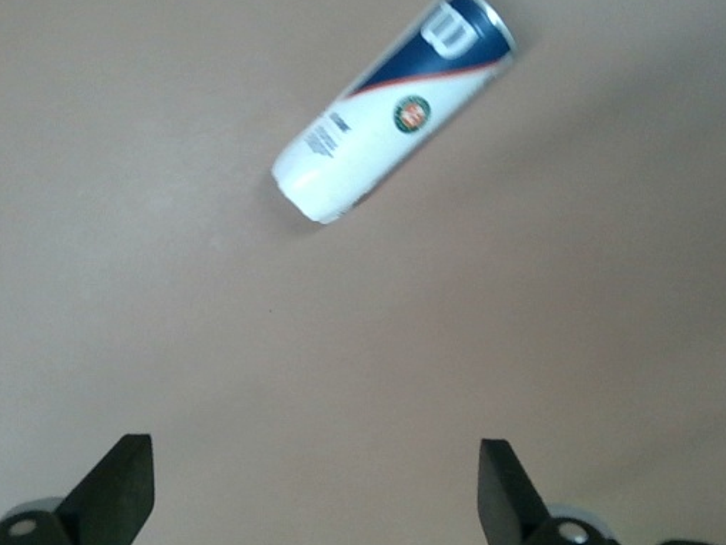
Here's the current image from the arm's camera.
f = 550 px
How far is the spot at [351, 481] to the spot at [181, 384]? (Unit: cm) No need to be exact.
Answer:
Approximately 21 centimeters.
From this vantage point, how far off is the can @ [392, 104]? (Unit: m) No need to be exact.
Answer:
Approximately 0.42 meters.
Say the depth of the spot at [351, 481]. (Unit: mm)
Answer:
Approximately 597 millimeters.
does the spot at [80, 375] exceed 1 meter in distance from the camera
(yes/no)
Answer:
No.
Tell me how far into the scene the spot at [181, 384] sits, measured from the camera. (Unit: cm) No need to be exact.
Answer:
Approximately 57 centimeters.
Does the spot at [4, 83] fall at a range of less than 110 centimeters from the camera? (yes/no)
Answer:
Yes.
